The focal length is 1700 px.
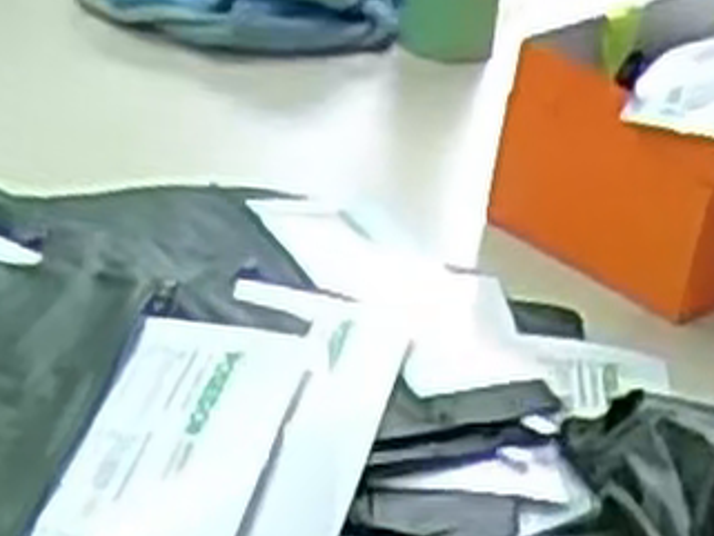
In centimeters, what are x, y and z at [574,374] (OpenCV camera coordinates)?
(11.1, 5.5, 87.7)

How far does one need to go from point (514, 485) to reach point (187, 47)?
49.1cm

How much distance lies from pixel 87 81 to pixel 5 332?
454mm

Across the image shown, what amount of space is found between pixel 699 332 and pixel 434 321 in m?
0.159

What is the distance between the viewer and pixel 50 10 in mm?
1172

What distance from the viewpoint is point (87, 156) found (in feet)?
3.881

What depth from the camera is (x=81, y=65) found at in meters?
1.160

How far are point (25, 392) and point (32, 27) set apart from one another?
0.527 metres

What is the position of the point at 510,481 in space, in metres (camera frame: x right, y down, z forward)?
(0.070, 0.097, 0.778)

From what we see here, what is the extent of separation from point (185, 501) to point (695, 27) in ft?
1.887

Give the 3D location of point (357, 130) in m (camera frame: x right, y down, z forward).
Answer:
(0.000, -0.101, 1.243)

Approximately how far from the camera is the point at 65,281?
769mm

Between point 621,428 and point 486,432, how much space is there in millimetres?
64

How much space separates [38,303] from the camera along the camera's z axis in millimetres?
747

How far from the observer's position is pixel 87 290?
754mm

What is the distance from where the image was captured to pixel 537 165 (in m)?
0.998

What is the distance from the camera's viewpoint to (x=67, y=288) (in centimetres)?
75.9

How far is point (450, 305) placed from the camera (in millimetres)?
955
